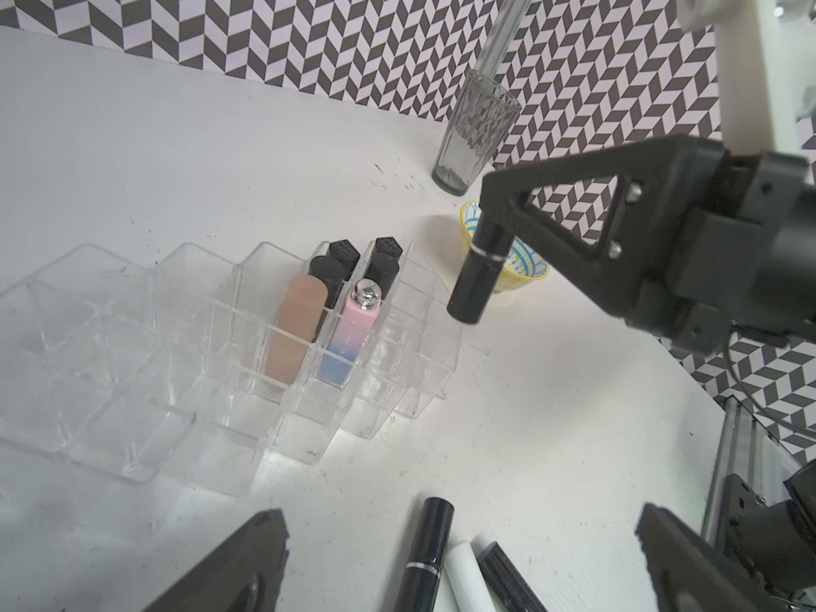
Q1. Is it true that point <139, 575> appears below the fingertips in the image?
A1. yes

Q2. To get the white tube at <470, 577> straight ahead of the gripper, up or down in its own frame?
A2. down

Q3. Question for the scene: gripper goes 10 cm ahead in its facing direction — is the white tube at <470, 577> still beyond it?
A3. no

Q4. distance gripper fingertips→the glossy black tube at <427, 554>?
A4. 14 cm

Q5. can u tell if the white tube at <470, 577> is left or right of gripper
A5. right

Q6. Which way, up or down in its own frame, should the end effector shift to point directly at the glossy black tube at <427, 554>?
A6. down

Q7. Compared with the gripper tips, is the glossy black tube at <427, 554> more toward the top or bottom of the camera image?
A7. bottom

